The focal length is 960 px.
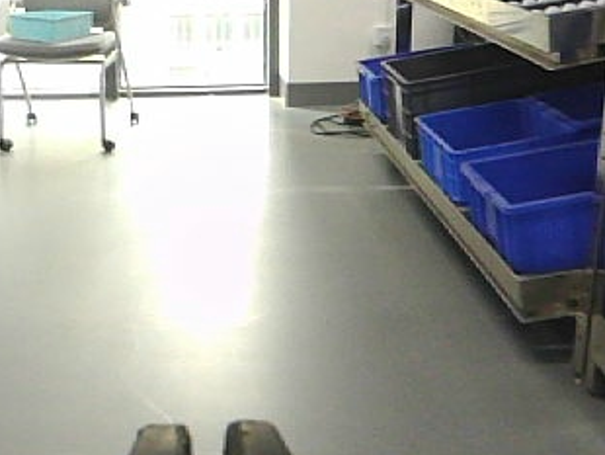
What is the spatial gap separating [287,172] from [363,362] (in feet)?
5.14

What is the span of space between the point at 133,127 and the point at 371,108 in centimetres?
125.5

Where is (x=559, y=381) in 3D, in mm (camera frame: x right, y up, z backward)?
(545, -333, -2144)

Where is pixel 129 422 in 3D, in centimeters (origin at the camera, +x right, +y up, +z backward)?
(-35.6, -40.4, -195.8)

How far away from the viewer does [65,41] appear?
157.25 inches

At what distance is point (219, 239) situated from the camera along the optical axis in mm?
3011

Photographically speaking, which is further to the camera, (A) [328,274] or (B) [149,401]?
(A) [328,274]

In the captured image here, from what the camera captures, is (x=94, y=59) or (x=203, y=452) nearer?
(x=203, y=452)

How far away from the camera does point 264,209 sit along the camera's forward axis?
3.27 metres

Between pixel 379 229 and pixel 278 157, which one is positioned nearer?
pixel 379 229

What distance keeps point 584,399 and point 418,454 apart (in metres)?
0.42

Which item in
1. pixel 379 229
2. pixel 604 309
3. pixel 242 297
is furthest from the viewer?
pixel 379 229

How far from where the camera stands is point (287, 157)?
153.26 inches

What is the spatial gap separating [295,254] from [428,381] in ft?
2.76

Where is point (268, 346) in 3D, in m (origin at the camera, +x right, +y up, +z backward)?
(-0.082, -0.285, -2.300)

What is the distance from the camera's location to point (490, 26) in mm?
2254

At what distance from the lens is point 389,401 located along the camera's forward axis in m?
2.06

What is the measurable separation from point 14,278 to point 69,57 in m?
1.53

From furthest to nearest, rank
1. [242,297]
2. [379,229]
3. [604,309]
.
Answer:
[379,229], [242,297], [604,309]

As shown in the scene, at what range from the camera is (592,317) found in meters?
2.06

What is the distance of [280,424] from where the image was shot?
77.23 inches

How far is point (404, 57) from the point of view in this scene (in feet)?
10.72

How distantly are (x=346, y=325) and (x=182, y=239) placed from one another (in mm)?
795
